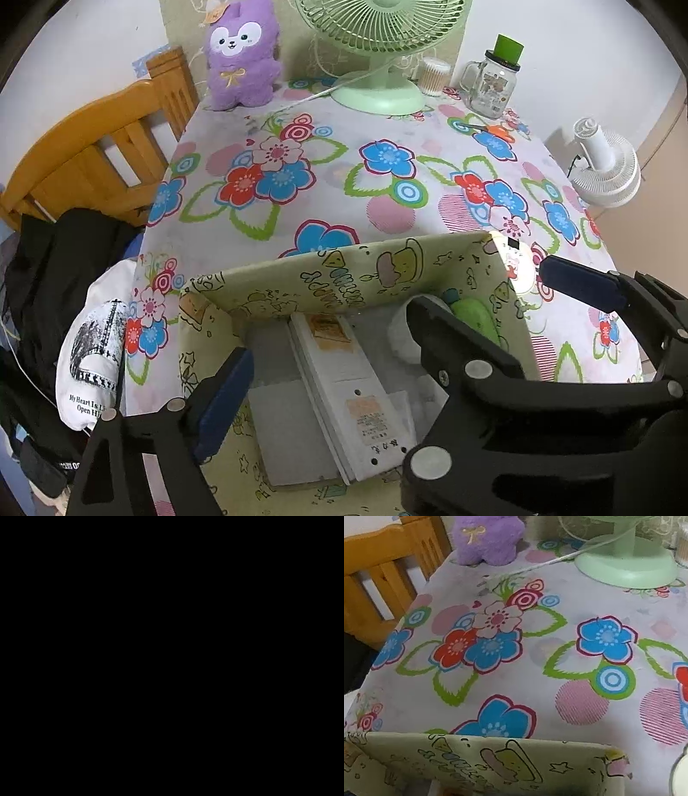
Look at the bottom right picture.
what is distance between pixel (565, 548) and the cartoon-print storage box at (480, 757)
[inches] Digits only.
17.8
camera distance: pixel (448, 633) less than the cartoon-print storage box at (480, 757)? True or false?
false
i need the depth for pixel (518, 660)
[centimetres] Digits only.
32.7
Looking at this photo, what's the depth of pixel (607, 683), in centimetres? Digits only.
28.2
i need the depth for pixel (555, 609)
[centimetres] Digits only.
38.0
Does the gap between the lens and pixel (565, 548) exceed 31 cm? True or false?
true
